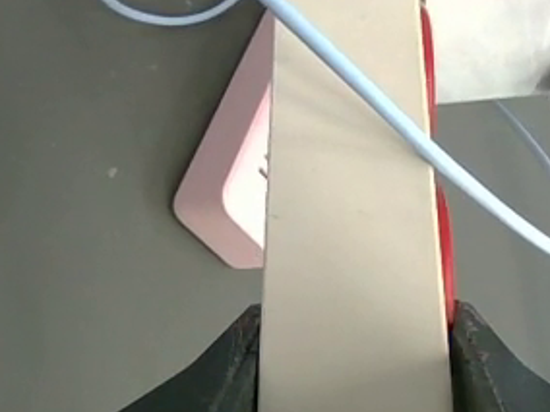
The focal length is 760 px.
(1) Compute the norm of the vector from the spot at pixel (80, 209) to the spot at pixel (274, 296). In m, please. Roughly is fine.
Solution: 0.15 metres
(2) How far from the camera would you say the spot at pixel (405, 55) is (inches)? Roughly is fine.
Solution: 5 inches
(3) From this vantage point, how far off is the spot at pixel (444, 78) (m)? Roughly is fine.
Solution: 0.20 metres
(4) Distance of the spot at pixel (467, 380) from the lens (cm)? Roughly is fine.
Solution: 10 centimetres
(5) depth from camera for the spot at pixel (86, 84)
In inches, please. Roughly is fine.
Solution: 10 inches
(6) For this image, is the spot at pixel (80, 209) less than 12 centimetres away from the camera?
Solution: no
